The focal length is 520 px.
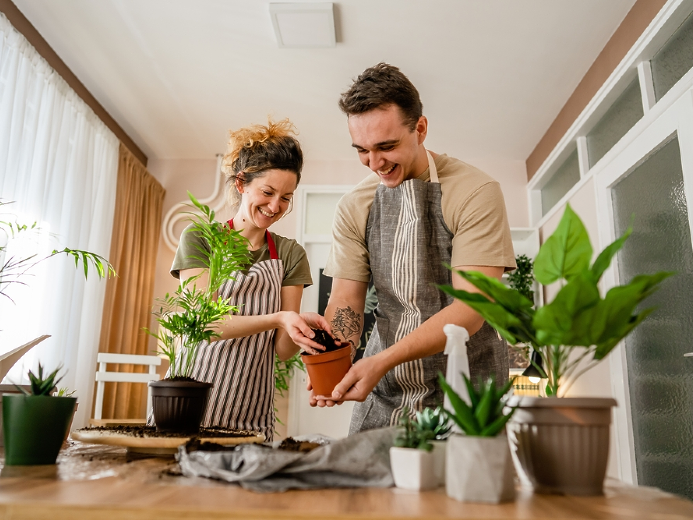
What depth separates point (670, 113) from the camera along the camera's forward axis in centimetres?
230

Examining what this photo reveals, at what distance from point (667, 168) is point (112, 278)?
351cm

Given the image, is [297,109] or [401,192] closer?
[401,192]

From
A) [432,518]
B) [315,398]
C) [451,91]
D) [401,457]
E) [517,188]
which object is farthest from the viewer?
[517,188]

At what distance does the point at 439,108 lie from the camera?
3.79 m

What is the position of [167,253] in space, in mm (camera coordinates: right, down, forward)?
(-1572, -56, 4565)

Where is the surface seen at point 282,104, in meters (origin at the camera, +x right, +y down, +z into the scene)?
(-0.47, -1.13, 3.80)

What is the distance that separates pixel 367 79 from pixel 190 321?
2.84ft

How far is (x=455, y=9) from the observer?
2792mm

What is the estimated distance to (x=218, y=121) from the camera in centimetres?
404

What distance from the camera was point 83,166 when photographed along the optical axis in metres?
3.42

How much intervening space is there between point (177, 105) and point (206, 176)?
3.12 feet

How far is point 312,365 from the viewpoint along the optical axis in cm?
106

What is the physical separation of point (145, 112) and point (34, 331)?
6.03 ft

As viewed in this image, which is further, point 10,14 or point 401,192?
point 10,14

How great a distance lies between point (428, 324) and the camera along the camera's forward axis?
1.21 meters

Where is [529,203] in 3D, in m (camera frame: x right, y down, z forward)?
(1.55, -0.47, 4.46)

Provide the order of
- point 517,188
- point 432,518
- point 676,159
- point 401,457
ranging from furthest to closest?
point 517,188
point 676,159
point 401,457
point 432,518

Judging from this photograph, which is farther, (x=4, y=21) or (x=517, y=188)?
(x=517, y=188)

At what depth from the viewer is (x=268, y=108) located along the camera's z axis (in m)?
3.86

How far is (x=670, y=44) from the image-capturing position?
2.47m

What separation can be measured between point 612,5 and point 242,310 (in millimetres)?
2527

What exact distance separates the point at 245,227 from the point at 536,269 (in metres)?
1.20
